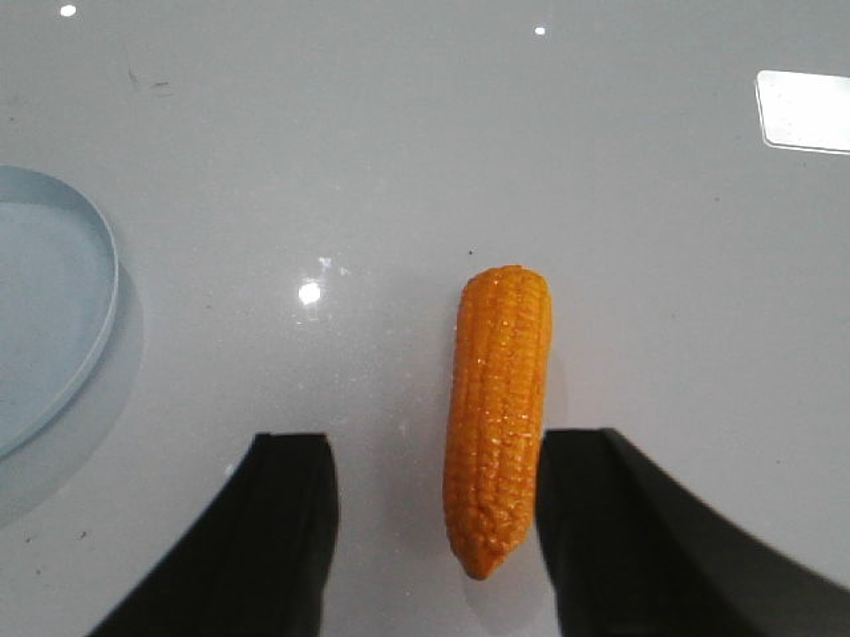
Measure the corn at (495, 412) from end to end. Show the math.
True span ~ 13.4 cm
Opposite edges: (481, 579), (509, 266)
Apparent span = sqrt((509 - 481)**2 + (579 - 266)**2) = 314 px
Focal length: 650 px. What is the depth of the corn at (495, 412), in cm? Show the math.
Distance = focal length * true span / apparent span = 650 * 13.4 / 314 = 27.7 cm
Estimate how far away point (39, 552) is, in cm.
28.1
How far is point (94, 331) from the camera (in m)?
0.333
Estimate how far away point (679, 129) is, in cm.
40.3
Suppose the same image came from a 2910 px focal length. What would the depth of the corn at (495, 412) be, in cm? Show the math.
Distance = focal length * true span / apparent span = 2910 * 13.4 / 314 = 124.2 cm
